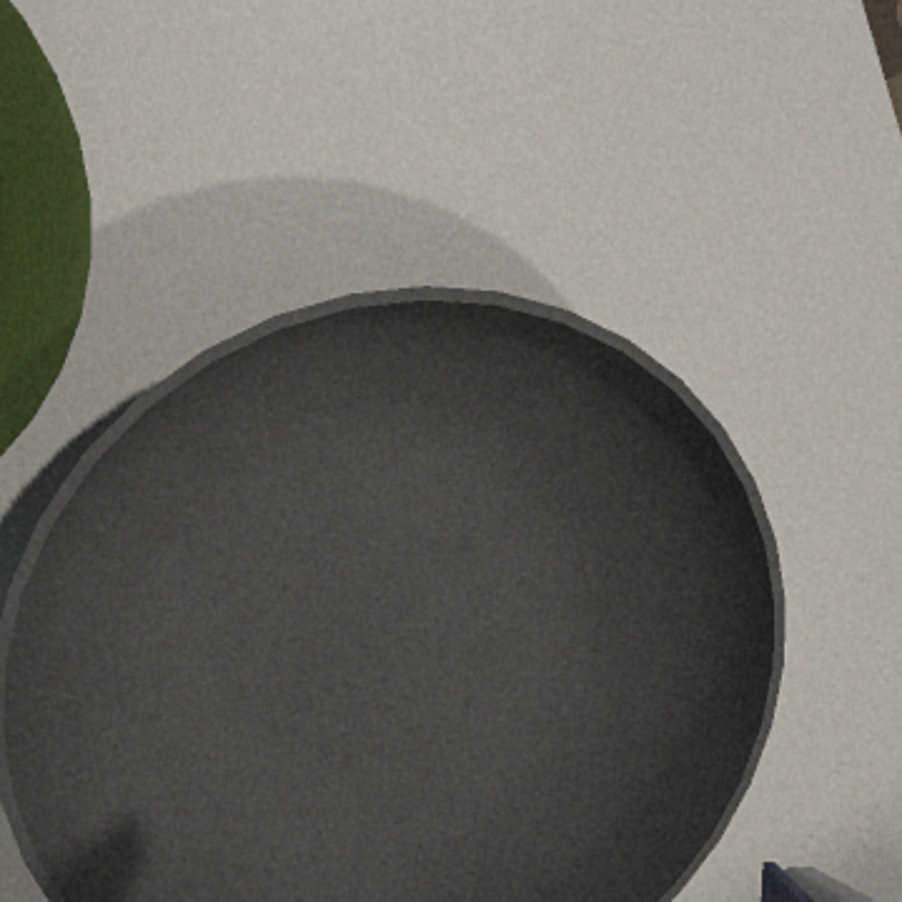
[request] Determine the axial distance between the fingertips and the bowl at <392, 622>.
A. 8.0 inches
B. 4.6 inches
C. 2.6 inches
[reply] A
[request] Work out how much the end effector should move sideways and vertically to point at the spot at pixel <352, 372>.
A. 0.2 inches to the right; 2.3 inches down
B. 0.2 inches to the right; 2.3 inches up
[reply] B
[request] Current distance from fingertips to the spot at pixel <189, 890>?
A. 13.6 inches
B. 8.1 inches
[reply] B
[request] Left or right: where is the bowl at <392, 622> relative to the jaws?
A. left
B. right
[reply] B
